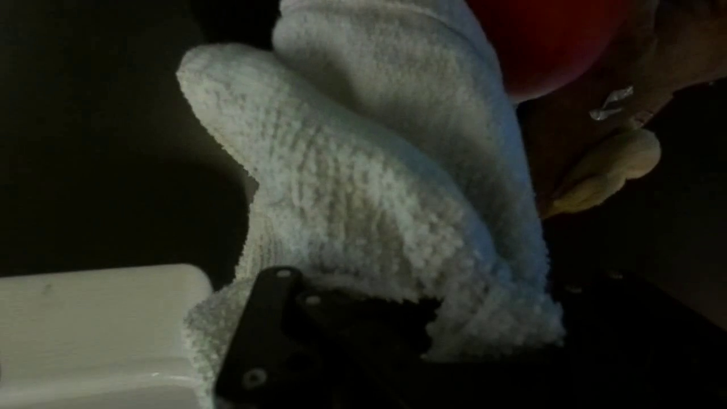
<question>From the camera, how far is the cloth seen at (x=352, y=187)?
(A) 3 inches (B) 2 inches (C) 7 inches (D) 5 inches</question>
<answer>(D)</answer>
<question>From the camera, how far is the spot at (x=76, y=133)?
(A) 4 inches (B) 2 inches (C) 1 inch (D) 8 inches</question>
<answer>(D)</answer>
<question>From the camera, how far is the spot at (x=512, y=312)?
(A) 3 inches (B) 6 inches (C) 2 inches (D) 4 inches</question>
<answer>(D)</answer>
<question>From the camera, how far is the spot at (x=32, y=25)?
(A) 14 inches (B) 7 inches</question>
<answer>(B)</answer>
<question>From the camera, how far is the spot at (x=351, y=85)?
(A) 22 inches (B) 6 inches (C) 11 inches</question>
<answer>(B)</answer>
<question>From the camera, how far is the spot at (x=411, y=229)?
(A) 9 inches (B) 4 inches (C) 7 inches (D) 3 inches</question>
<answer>(B)</answer>
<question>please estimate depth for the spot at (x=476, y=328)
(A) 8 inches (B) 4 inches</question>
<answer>(B)</answer>
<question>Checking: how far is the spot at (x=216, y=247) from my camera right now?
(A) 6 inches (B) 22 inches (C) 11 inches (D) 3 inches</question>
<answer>(C)</answer>
